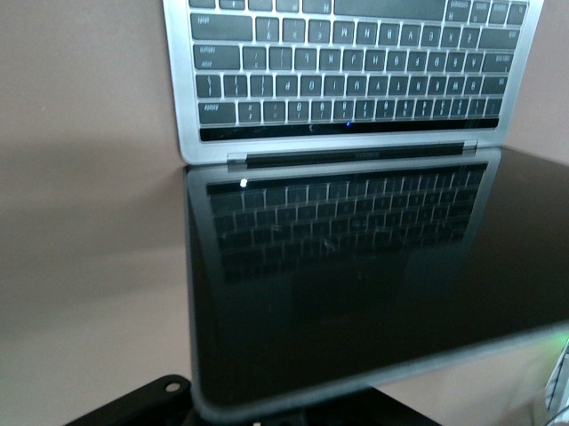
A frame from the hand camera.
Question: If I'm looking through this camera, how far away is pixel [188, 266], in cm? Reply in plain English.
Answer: Pixel [188, 266] sits 14.1 cm from the camera.

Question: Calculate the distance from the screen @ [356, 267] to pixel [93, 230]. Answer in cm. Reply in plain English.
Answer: Straight-line distance, the screen @ [356, 267] to pixel [93, 230]: 21.9 cm.

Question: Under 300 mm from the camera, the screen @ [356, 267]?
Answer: Yes

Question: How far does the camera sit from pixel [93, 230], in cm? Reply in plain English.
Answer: The depth of pixel [93, 230] is 26.6 cm.

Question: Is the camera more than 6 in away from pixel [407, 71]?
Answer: Yes

